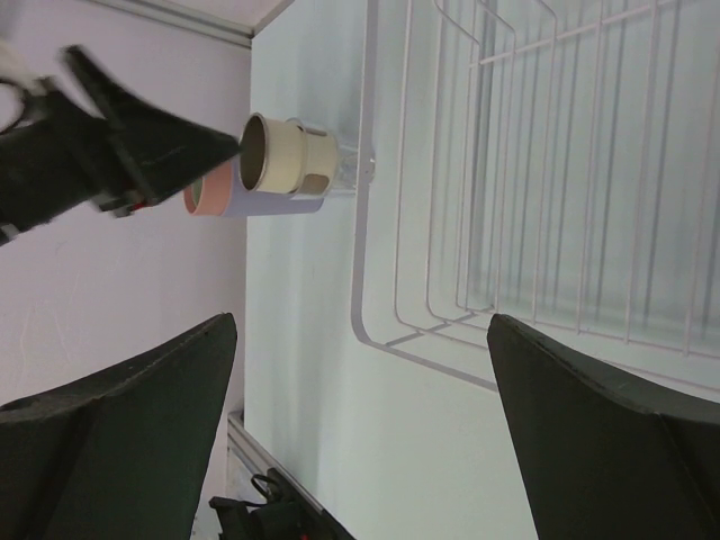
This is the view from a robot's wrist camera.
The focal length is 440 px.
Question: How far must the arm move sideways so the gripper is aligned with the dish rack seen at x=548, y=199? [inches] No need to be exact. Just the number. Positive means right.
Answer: 5

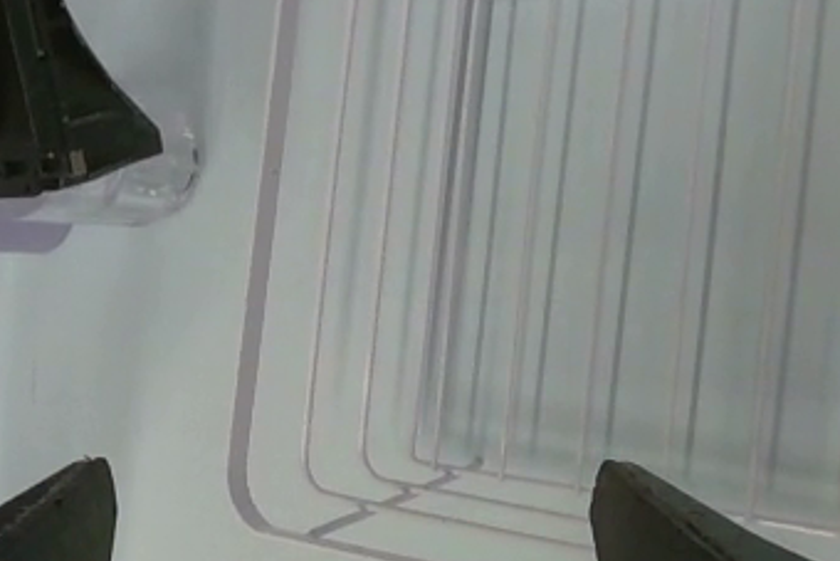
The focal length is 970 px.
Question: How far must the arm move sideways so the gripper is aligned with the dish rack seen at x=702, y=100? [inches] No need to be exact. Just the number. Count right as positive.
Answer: 5

